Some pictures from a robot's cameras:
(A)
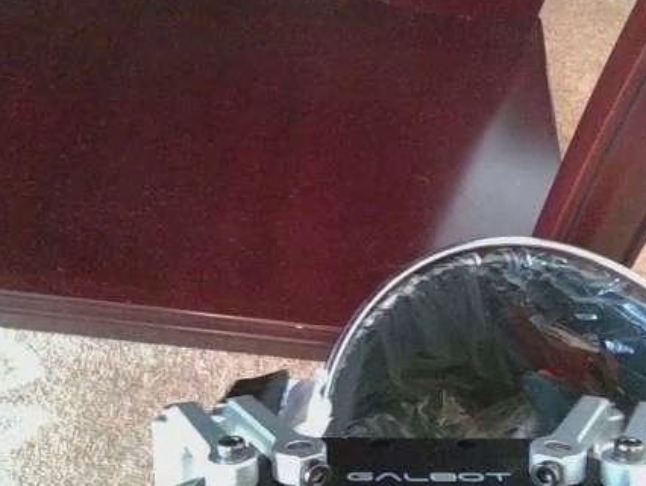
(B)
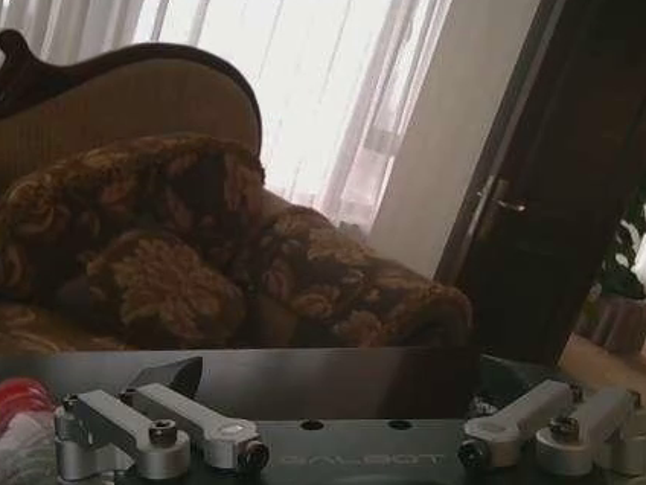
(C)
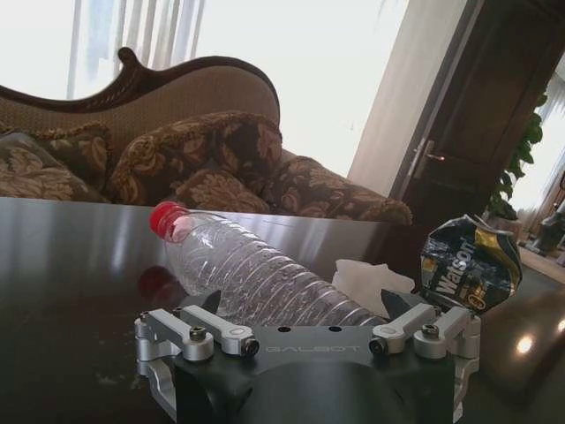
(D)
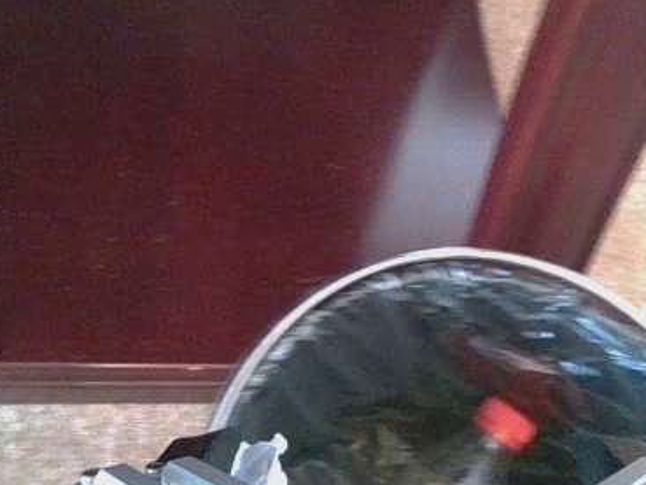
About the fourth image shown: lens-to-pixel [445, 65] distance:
635 millimeters
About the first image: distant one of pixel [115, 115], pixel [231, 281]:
Pixel [115, 115]
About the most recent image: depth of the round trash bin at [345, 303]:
289 millimeters
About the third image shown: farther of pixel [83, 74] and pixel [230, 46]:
Pixel [230, 46]
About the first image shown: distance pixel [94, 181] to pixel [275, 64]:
227 millimeters
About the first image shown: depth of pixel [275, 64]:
653 millimeters
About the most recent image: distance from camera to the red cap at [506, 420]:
399 millimeters
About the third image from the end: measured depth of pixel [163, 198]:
1513 millimeters
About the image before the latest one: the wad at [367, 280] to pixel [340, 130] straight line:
2745 millimeters
